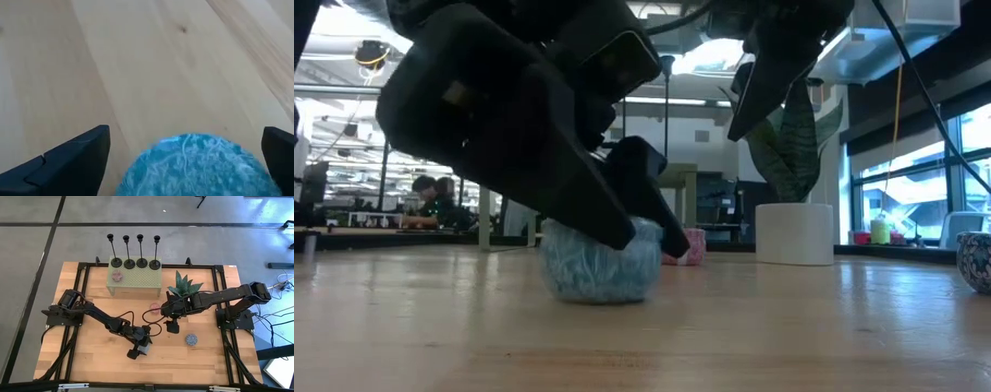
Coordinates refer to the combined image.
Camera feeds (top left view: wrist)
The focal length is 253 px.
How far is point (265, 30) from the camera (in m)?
0.186
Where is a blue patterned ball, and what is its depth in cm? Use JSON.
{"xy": [196, 182], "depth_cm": 9.5}
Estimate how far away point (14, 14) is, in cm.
17.3
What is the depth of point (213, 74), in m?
0.163
